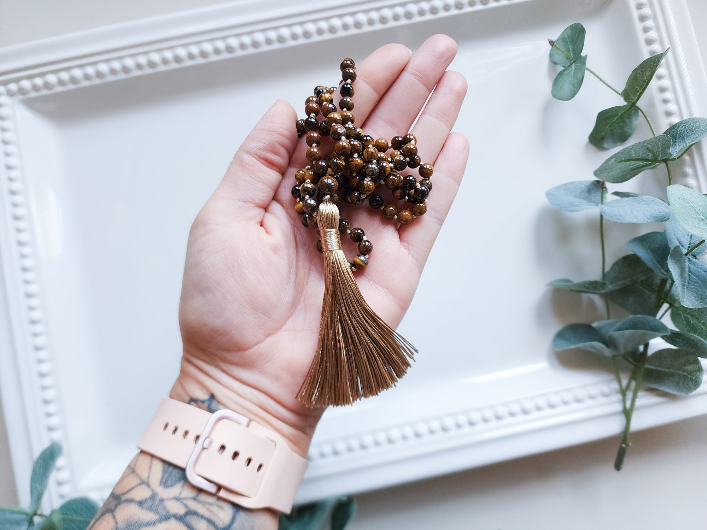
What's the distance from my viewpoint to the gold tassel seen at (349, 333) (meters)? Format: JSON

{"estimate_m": 0.261}

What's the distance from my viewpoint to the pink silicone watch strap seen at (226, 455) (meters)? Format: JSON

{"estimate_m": 0.247}

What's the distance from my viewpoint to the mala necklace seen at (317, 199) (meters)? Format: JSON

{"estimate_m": 0.266}

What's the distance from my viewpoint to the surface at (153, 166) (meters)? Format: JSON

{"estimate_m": 0.342}

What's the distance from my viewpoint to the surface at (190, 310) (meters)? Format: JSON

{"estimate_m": 0.263}

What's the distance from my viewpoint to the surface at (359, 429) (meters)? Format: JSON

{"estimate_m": 0.316}

